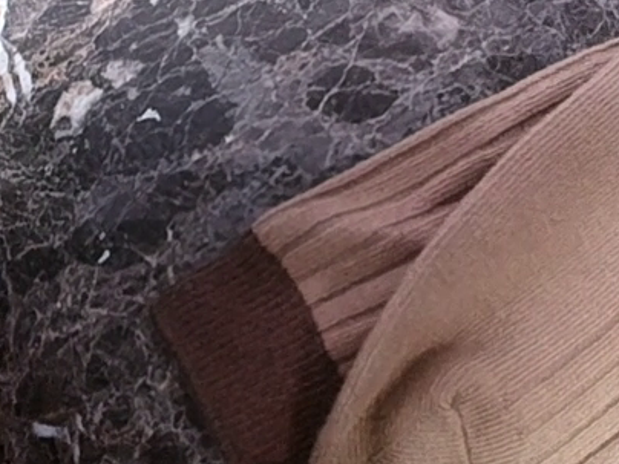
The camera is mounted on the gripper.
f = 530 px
The estimated depth of the spot at 123,446 from the camera is 108 millimetres.
The estimated depth of the spot at 296,153 from the camera is 115 millimetres.
The estimated depth of the spot at 127,81 from the camera is 123 millimetres.
The estimated depth of the spot at 264,401 from the camera is 106 millimetres.
The estimated depth of the spot at 515,169 from the camera is 109 millimetres.
The estimated depth of the spot at 117,408 from the camera is 110 millimetres.
